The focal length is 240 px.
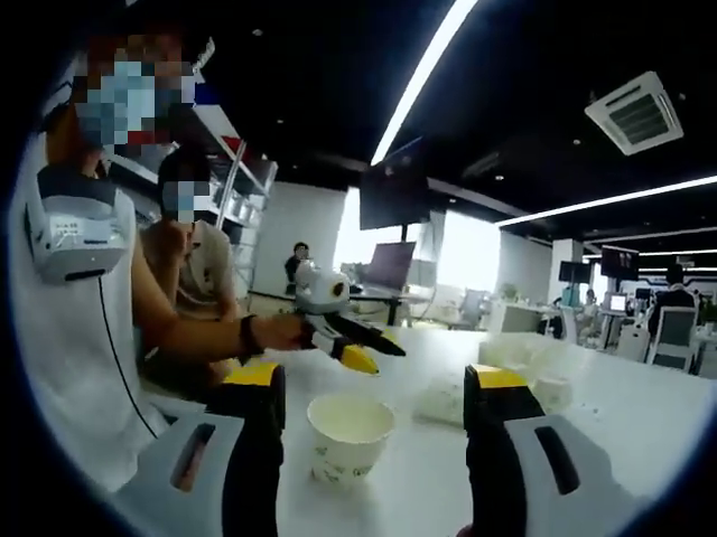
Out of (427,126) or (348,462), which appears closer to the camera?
(348,462)

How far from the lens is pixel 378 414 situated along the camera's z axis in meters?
0.176

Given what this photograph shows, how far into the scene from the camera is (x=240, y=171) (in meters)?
2.294

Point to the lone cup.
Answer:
[350,434]

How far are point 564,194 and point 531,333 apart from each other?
404.7 cm

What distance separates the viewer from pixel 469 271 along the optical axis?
5.262 meters

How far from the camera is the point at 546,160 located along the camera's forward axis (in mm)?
2653

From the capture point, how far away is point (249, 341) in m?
0.355

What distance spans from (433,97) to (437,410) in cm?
295.3

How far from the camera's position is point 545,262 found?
222.94 inches

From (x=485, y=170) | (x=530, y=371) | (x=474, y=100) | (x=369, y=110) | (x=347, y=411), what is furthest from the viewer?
(x=485, y=170)

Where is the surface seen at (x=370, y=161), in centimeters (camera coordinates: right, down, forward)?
(-3.7, -173.7, 396.4)

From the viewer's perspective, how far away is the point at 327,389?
33.5cm

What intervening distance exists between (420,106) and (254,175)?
100.89 inches

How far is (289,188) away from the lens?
4.775 meters

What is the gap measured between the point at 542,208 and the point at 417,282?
337.3 cm

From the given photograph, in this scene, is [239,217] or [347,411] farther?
[239,217]

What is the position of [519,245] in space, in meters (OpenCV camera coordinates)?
(3.993, -0.382, 5.579)
